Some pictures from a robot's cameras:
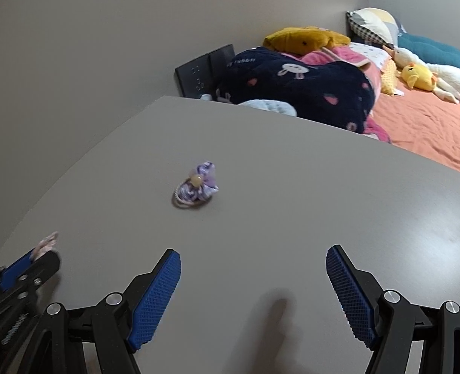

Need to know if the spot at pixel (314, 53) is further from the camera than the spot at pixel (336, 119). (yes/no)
Yes.
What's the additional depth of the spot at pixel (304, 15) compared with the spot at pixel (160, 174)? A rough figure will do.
Looks like 43 centimetres.
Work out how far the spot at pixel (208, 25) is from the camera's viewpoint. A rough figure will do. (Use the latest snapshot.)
About 41 centimetres.
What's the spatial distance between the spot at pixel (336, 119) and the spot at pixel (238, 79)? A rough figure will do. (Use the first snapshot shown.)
They're about 20 centimetres apart.
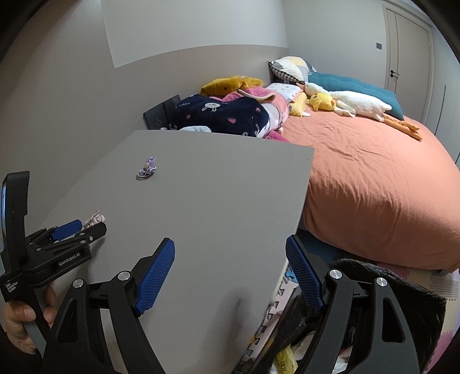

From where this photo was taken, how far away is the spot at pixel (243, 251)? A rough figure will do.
The depth is 17 centimetres.
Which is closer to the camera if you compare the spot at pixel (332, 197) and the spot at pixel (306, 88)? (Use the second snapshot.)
The spot at pixel (332, 197), I think.
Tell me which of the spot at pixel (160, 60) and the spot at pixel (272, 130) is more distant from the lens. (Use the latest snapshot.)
The spot at pixel (272, 130) is the more distant one.
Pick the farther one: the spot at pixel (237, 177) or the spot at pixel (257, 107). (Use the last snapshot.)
The spot at pixel (257, 107), I'd say.
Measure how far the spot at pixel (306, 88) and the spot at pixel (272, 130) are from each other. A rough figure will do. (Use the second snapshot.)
94 centimetres
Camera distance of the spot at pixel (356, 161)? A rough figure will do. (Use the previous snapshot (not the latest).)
That's 20 centimetres.
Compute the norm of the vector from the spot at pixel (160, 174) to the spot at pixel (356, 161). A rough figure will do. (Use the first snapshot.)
I get 20 centimetres.
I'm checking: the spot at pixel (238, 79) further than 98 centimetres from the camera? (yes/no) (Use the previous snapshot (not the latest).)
No.
